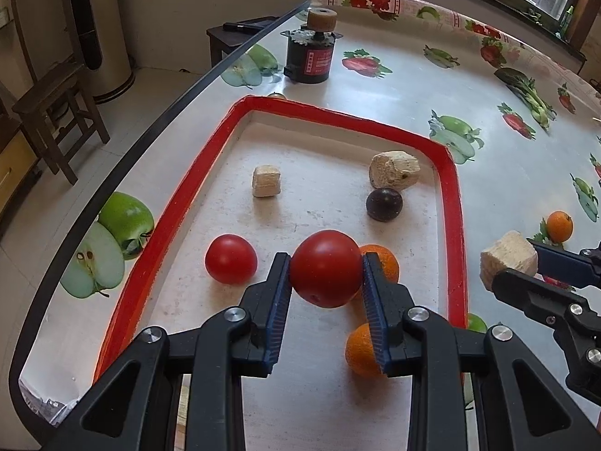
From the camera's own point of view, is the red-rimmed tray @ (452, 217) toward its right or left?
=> right
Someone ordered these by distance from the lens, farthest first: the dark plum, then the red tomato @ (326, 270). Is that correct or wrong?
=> correct
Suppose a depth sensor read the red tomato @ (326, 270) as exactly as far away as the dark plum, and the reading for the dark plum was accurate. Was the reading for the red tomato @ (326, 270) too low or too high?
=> too high
